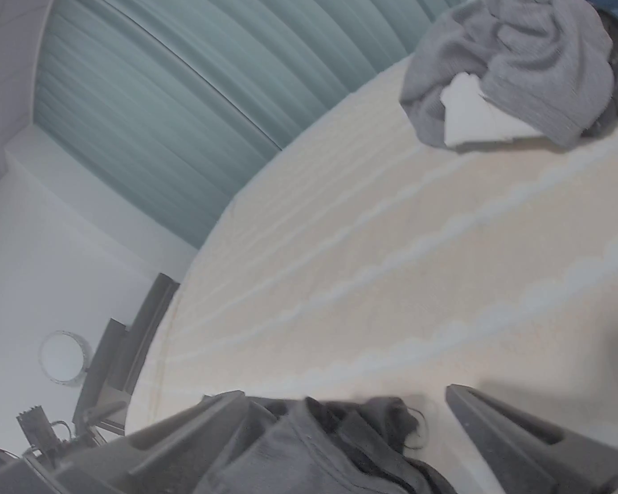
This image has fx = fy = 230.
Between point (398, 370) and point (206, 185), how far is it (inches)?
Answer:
Around 83.8 inches, point to point.
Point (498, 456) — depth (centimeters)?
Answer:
Roughly 3.8 centimeters from the viewpoint.
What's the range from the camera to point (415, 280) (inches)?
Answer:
About 6.0 inches from the camera.
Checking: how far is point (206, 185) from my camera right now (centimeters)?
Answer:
193.1 centimeters from the camera.
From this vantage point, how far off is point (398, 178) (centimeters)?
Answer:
It's about 24.6 centimeters away.
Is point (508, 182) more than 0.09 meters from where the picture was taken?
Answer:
yes
